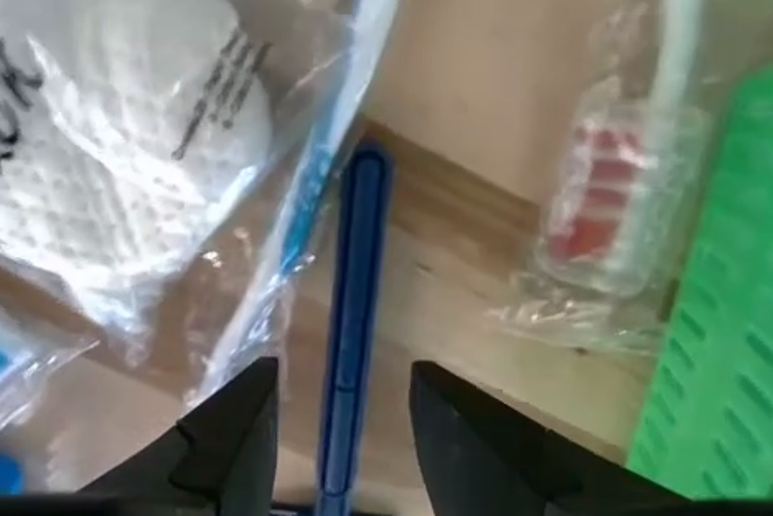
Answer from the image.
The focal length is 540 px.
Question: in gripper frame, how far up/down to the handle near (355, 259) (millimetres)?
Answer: For the arm to point straight at the handle near (355, 259), its up/down shift in the tool frame is 22 mm up.

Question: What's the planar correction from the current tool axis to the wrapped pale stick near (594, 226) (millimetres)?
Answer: Move the gripper 51 mm to the right and 30 mm up.

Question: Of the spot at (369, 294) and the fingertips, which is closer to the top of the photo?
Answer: The spot at (369, 294) is closer to the top edge than the fingertips.

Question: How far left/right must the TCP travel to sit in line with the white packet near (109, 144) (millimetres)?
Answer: Probably 44 mm to the left.

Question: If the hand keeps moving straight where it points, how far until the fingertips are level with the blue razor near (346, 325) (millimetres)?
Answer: About 20 mm along the axis.

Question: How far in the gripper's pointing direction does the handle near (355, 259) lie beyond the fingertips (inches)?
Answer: Close to 0.8 in.

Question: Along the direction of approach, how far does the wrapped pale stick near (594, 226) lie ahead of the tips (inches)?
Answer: 0.6 in along the approach axis.

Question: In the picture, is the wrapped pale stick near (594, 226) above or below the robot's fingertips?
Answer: The wrapped pale stick near (594, 226) appears above the robot's fingertips in the picture.

